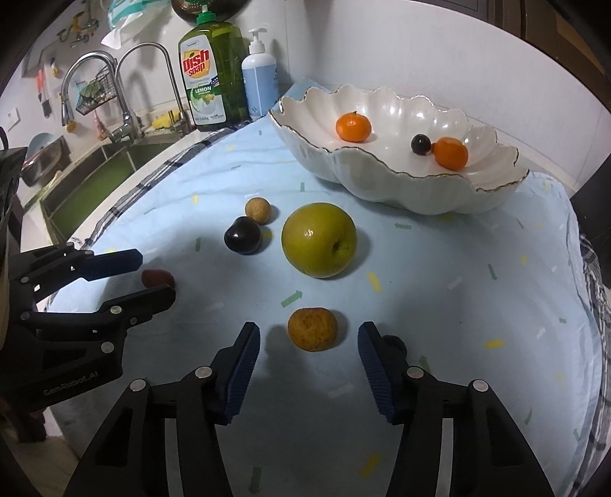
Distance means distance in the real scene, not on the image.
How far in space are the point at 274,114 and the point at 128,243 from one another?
0.194m

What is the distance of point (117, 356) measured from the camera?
3.05 inches

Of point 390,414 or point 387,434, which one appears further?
point 387,434

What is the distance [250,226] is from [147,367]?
0.411 ft

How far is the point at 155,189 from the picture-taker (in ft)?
0.796

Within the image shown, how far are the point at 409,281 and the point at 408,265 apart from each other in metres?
0.014

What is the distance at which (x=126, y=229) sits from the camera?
19.9 cm

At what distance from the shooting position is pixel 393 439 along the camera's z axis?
3.65 inches

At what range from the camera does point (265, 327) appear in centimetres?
13.9

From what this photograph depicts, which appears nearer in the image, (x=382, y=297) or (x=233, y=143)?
(x=382, y=297)

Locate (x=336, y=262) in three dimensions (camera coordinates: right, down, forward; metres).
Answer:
(0.016, 0.000, 0.141)

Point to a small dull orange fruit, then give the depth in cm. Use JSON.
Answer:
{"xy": [312, 329], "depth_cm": 11.8}

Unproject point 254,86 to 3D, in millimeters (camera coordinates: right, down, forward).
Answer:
(-93, -298, 307)

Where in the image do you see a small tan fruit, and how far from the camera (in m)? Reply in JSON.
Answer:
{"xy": [258, 210], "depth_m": 0.185}

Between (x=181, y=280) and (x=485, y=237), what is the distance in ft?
0.873

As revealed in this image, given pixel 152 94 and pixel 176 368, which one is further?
pixel 152 94

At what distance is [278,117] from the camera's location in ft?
0.654

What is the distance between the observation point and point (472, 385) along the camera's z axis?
6.0 cm

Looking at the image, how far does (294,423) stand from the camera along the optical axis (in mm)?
103
